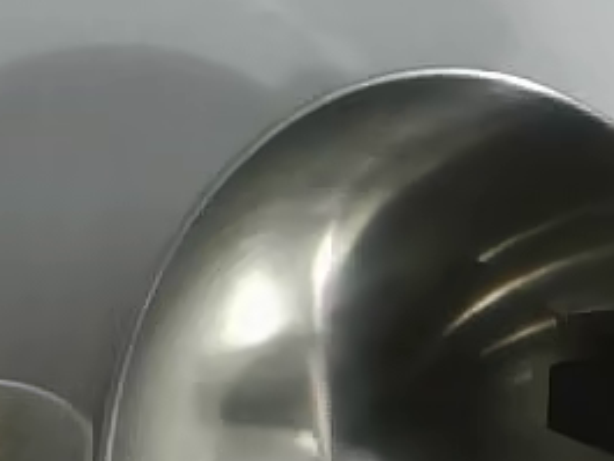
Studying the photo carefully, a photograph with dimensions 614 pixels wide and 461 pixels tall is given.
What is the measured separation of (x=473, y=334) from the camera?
1.259ft

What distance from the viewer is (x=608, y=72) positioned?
1.654ft

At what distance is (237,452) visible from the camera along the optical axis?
1.193ft

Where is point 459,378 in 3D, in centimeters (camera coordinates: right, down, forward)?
(5.0, 4.8, 38.7)

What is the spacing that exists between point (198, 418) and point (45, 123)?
0.10m

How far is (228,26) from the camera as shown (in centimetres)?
41.0

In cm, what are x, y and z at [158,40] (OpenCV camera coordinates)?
(-4.8, -6.3, 39.6)

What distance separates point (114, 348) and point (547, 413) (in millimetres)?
138

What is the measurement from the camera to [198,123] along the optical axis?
401 millimetres

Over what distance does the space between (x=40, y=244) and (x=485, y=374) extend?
146 millimetres

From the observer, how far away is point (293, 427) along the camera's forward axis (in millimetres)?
374

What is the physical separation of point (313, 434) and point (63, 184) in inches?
4.36

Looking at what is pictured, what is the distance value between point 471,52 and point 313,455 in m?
0.18

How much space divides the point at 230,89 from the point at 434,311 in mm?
104

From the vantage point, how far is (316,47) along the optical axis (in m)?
0.43

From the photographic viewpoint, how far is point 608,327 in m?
0.37

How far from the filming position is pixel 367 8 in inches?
17.41

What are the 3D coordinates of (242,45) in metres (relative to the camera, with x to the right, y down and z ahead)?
(-0.022, -0.064, 0.412)
